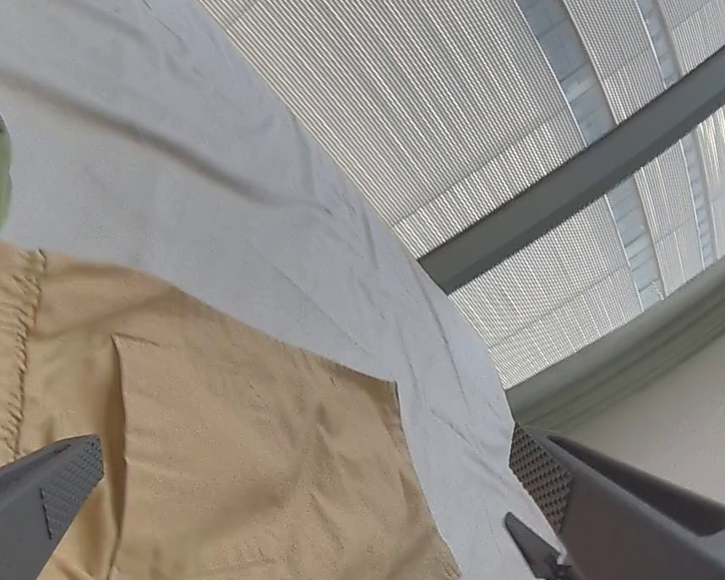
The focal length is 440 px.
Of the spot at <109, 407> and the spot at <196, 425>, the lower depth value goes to the spot at <109, 407>.
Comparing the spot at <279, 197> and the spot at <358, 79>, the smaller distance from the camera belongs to the spot at <279, 197>.
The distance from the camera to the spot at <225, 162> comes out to 0.51 m.
